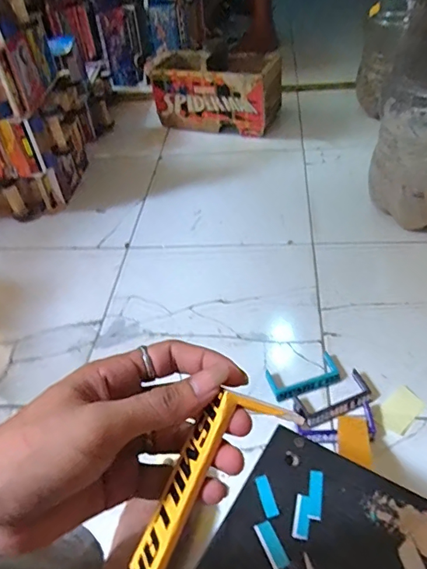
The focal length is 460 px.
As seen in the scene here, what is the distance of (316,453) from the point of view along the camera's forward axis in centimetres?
48.4

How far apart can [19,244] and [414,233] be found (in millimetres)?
835

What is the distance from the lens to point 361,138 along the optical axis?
45.00 inches

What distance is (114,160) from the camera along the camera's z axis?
1.240 m

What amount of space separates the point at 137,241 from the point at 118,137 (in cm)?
47.4

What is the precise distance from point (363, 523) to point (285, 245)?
592 mm

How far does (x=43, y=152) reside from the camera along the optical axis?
38.31 inches

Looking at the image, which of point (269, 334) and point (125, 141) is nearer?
point (269, 334)

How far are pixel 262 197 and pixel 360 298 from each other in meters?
0.378

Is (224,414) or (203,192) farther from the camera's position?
(203,192)

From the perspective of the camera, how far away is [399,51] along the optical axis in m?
1.116

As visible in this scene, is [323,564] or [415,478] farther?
[415,478]

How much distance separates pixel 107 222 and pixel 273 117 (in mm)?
584

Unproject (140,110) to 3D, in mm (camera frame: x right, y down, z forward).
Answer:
(-222, -527, 1380)

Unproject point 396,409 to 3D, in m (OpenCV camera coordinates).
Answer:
(0.262, 0.179, 0.653)

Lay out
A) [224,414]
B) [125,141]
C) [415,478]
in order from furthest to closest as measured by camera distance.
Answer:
[125,141]
[415,478]
[224,414]

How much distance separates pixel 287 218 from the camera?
993 millimetres

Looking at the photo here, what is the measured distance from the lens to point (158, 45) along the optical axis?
138.1 cm

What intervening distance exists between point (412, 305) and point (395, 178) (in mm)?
254

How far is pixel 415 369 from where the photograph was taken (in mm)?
695

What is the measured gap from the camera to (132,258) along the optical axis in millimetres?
967

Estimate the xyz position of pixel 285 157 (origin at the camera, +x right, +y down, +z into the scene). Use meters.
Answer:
(0.184, -0.325, 1.168)

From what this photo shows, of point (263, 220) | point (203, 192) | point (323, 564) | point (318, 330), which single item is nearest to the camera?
point (323, 564)
